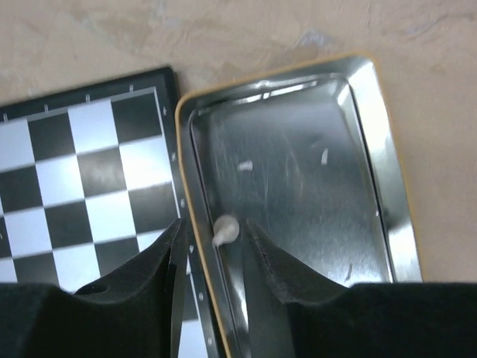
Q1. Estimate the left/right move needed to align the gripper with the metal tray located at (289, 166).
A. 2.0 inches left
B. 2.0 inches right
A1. B.

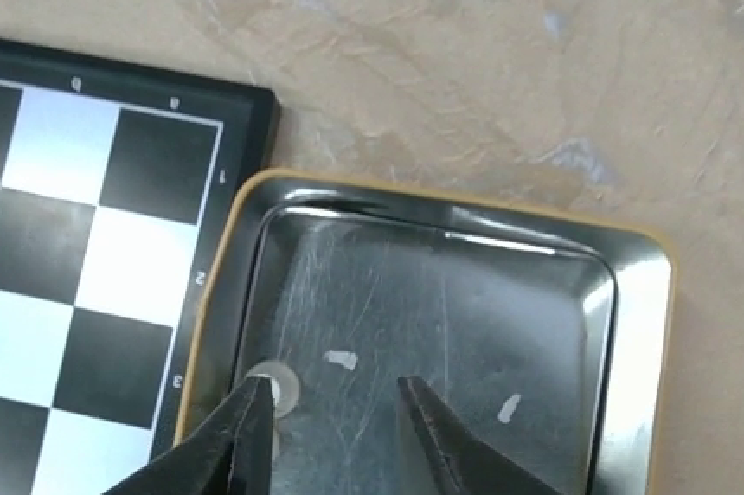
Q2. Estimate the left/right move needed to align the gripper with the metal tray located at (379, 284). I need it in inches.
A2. 0.5 inches right

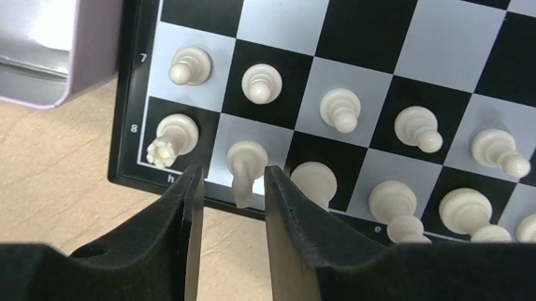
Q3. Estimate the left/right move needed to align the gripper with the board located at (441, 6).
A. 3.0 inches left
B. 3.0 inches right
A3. B.

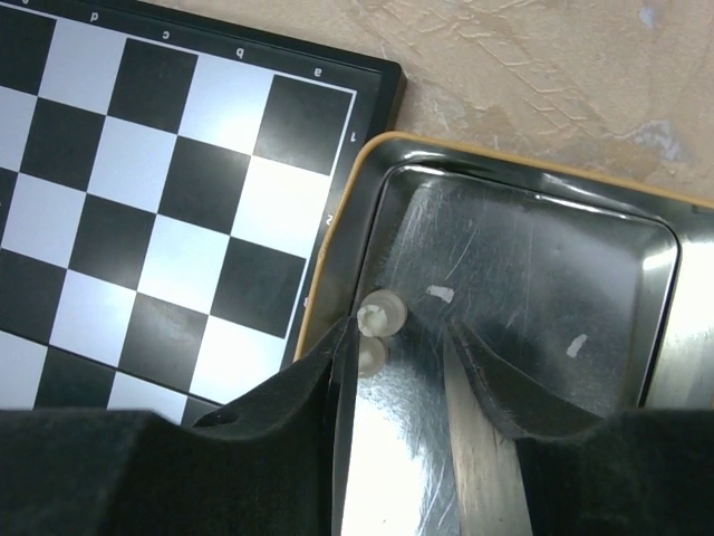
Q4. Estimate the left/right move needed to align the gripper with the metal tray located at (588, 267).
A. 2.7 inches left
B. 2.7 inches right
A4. B.

